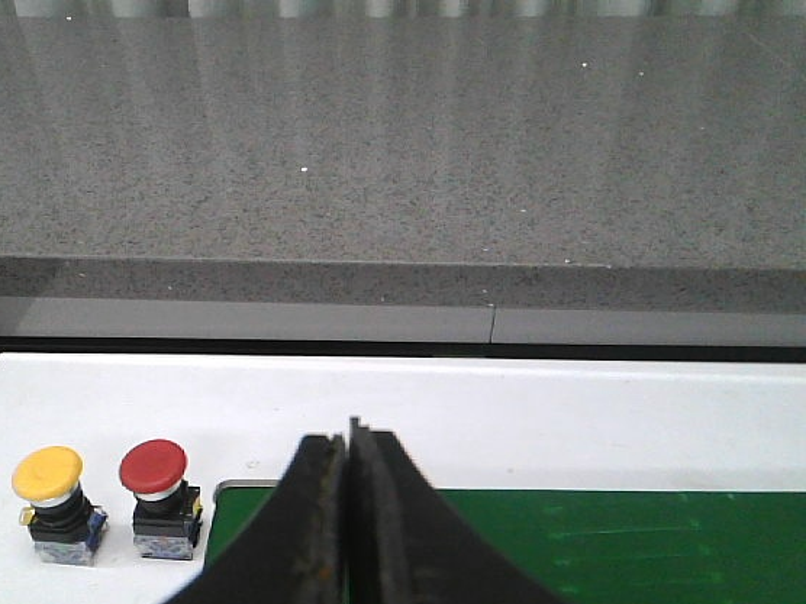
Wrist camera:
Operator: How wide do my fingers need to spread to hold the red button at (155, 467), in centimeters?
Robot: ~3.7 cm
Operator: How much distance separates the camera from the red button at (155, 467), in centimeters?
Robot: ~41.6 cm
